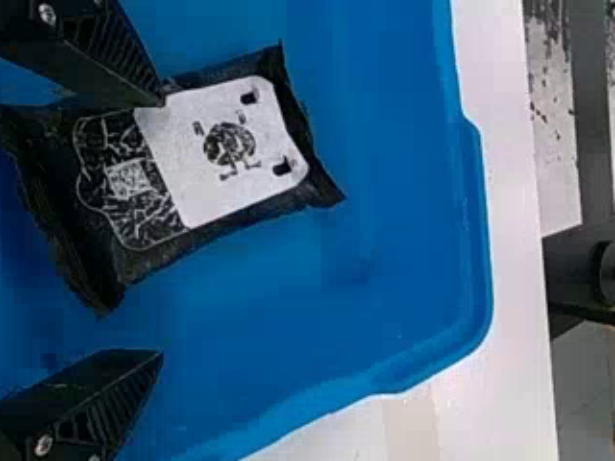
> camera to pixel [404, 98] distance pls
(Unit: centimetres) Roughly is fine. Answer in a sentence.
From the lens, pixel [404, 98] is about 22 centimetres away.
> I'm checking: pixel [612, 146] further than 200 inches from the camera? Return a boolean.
false
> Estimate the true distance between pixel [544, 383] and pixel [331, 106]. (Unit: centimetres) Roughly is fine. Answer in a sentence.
The vector from pixel [544, 383] to pixel [331, 106] has a length of 33 centimetres.
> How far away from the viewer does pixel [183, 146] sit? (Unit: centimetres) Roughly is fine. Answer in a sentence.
The distance from the camera to pixel [183, 146] is 19 centimetres.
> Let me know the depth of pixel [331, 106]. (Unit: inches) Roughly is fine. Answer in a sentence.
Measured from the camera, pixel [331, 106] is 10 inches away.
